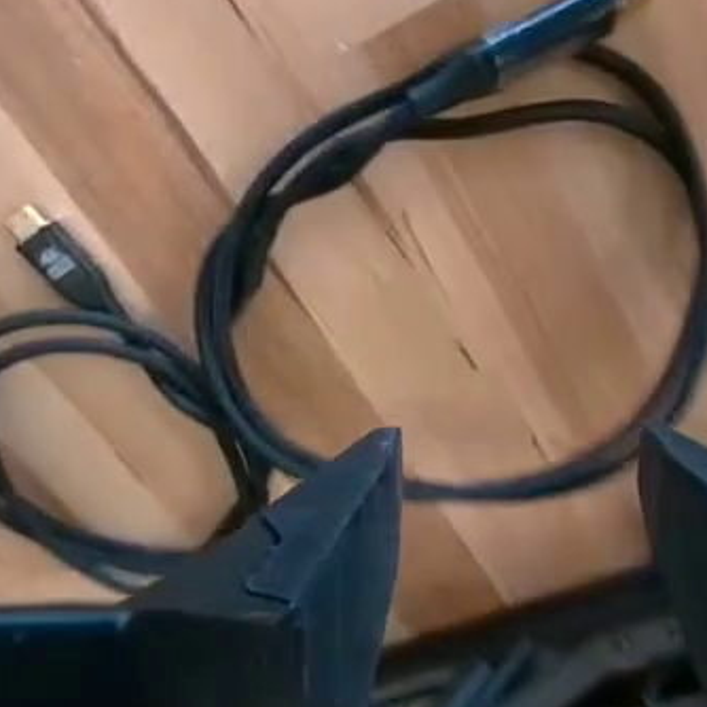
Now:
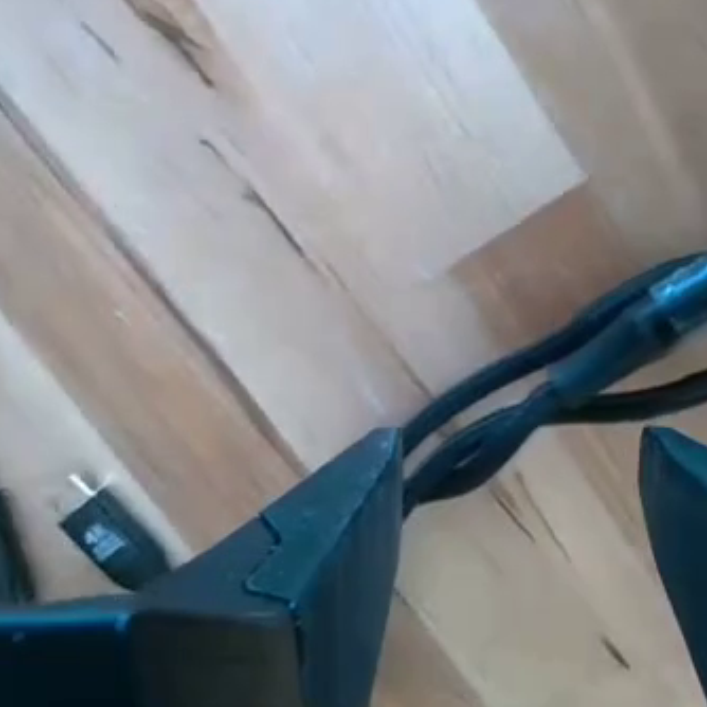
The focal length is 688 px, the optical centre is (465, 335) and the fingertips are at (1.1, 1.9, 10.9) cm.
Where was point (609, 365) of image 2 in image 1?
[450, 90]
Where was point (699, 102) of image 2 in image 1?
out of view
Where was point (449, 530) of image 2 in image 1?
[334, 244]
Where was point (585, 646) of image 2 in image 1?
[445, 352]
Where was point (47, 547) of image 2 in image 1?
out of view
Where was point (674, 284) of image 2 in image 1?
[499, 33]
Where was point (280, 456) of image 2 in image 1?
[209, 186]
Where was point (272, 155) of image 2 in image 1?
out of view
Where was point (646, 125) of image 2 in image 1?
out of view
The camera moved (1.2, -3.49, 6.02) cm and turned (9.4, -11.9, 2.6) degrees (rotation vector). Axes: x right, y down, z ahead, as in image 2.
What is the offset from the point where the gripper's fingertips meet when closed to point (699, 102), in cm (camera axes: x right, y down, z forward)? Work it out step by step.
Same point in image 1: out of view, so can't triangulate
Depth by eye ≈ 12.2 cm
Right of the camera = (x − centre x) × depth ÷ focal length = (699 − 465) × 12.2 ÷ 688 = 4.1 cm
Down from the camera = (y − centre y) × depth ÷ focal length = (102 − 335) × 12.2 ÷ 688 = -4.1 cm
From the fingertips = (right, down, depth) − fingertips = (4.1, -4.1, 12.2) − (1.1, 1.9, 10.9) = (3.0, -6.0, 1.3) cm
Would the fingertips close on that exact spot? no
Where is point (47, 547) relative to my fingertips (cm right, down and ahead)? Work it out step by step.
Same point in image 1: out of view, so can't triangulate
Depth by eye ≈ 19.2 cm
Right of the camera ≈ -11.8 cm
Down from the camera ≈ 6.0 cm
From the fingertips = (right, down, depth) − fingertips = (-11.8, 6.0, 19.2) − (1.1, 1.9, 10.9) = (-12.9, 4.1, 8.3) cm
Would the fingertips close on that exact spot? no
